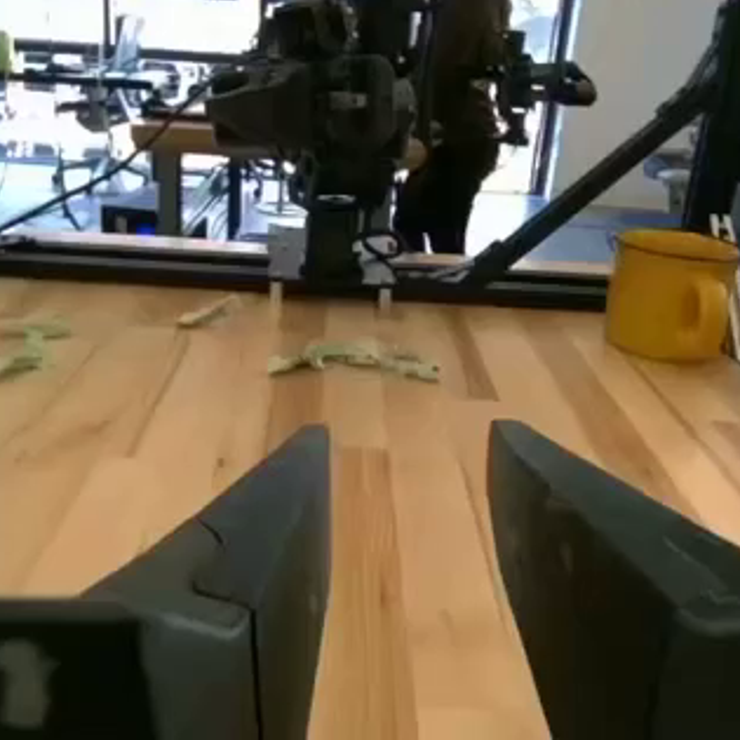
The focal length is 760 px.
Teleop here, how wide is the mug so I can set the jaws? Answer: approximately 98 mm
